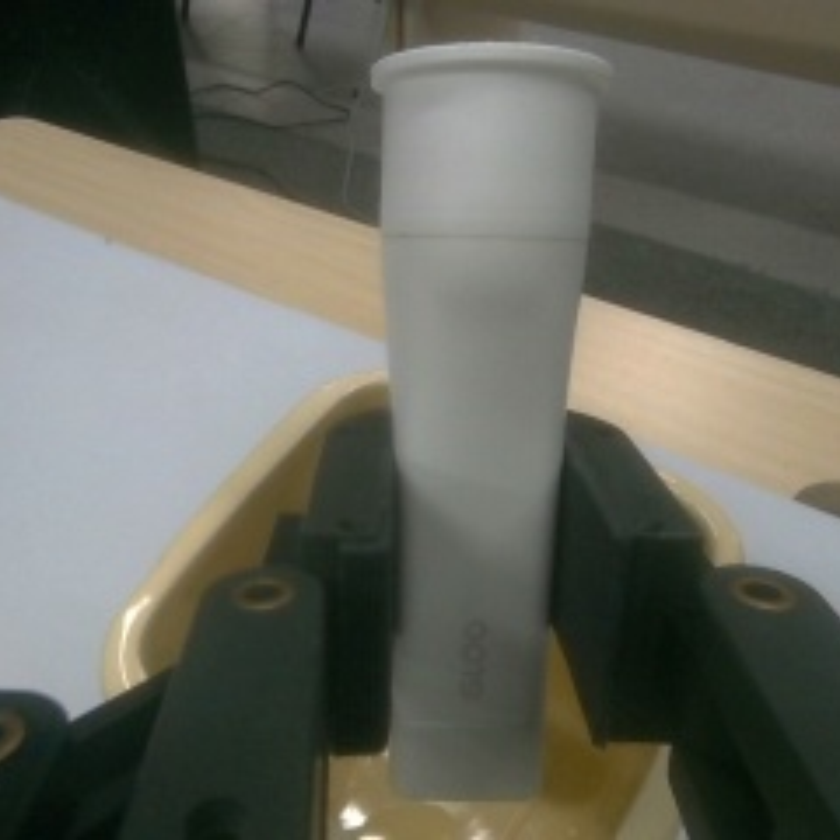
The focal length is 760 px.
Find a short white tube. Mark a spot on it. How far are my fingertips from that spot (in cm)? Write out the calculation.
Where the fingertips would meet: at (458, 464), depth ~ 11.2 cm
Short white tube: at (488, 103), depth ~ 7.4 cm
Ahead = object depth - fingertip depth = 7.4 - 11.2 = -3.8 cm
Right of the fingertips ~ 0.0 cm
Down from the fingertips ~ -3.7 cm
Distance = sqrt(ahead**2 + right**2 + down**2) = sqrt((-3.8)**2 + 0.0**2 + (-3.7)**2) = 5.3 cm
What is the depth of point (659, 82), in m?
2.029
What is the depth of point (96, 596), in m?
0.243
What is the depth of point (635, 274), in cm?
147.2
